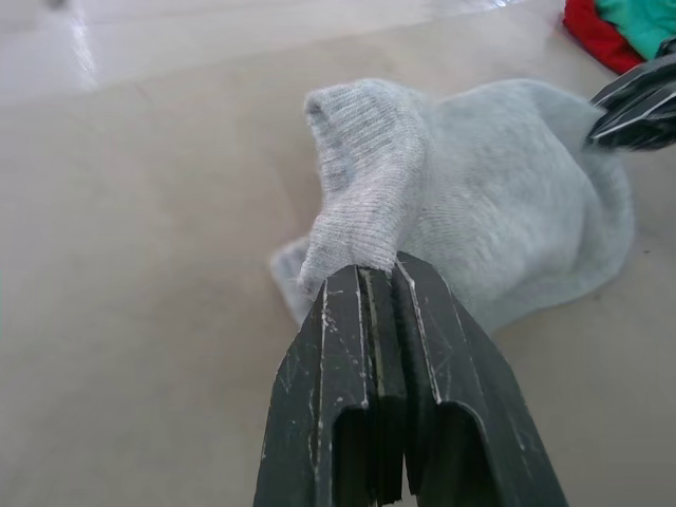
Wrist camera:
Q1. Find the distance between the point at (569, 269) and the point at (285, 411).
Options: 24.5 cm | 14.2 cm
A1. 14.2 cm

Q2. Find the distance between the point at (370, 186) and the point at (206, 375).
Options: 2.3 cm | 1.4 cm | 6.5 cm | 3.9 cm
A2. 6.5 cm

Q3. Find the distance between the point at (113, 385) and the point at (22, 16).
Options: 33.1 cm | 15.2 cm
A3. 15.2 cm

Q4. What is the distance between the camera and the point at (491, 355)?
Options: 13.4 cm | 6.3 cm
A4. 6.3 cm

